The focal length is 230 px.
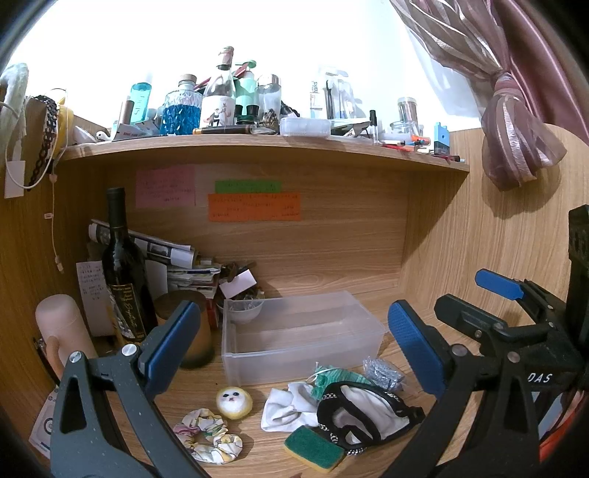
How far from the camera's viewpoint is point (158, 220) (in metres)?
0.435

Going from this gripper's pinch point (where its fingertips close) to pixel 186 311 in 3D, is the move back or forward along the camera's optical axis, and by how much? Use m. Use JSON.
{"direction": "back", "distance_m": 0.039}

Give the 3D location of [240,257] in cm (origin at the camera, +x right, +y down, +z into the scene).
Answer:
(-12.1, 4.5, 50.3)

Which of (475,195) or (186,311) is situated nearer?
(186,311)

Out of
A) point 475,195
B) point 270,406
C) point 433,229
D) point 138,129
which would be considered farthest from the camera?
point 433,229

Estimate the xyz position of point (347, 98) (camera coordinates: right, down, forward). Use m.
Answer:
(0.126, -0.325, 0.445)

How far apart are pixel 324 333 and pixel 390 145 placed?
0.374 metres

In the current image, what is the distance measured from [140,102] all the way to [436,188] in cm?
66.0

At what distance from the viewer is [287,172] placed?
1.601 ft

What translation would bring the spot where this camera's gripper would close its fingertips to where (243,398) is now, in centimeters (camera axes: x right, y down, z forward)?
(-6.3, 16.9, 9.6)

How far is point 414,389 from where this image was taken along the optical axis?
0.832ft

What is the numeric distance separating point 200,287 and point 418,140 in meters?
0.476

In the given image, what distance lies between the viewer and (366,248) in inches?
22.91

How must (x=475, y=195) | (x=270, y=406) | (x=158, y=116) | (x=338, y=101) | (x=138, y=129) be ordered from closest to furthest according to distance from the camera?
(x=270, y=406), (x=138, y=129), (x=158, y=116), (x=475, y=195), (x=338, y=101)

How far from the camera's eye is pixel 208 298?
39.4cm

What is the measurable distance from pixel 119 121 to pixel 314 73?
1.340 ft

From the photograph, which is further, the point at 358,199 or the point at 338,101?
the point at 358,199

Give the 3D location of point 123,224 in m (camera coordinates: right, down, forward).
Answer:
(-0.234, -0.018, 0.247)

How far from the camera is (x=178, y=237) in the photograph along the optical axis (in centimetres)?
45.6

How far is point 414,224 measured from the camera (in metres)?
0.558

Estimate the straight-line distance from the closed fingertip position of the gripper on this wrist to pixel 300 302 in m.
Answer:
0.324

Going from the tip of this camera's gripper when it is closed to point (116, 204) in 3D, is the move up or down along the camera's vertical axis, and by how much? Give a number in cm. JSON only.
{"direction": "up", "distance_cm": 7.9}

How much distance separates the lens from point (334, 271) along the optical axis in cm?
57.2

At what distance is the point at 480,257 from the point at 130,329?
0.639m

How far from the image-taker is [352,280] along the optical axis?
0.592 m

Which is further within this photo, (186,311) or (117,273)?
(117,273)

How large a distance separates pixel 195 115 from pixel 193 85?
6.2cm
